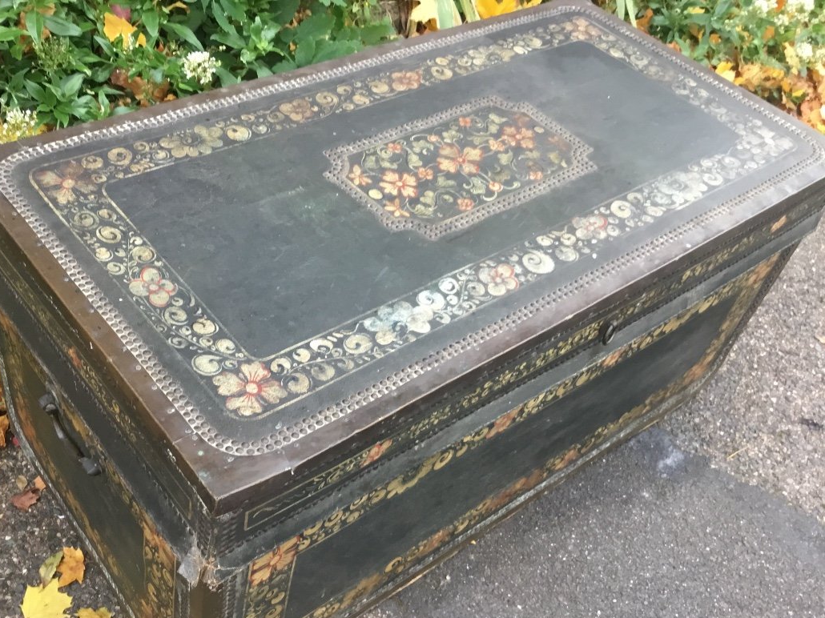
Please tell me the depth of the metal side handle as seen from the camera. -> 4.1 ft
